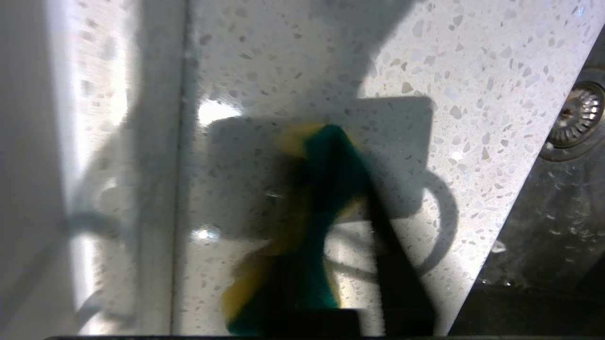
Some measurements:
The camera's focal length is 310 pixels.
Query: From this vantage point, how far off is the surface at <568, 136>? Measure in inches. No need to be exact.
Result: 15 inches.
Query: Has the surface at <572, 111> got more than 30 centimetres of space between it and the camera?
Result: Yes.
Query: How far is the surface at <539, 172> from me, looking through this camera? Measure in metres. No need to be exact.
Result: 0.41 metres.
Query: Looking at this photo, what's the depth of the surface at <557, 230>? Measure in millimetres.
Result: 445 millimetres.
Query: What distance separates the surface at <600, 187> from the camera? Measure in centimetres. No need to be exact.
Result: 42 centimetres.
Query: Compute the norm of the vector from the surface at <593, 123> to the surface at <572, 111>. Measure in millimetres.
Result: 37 millimetres.
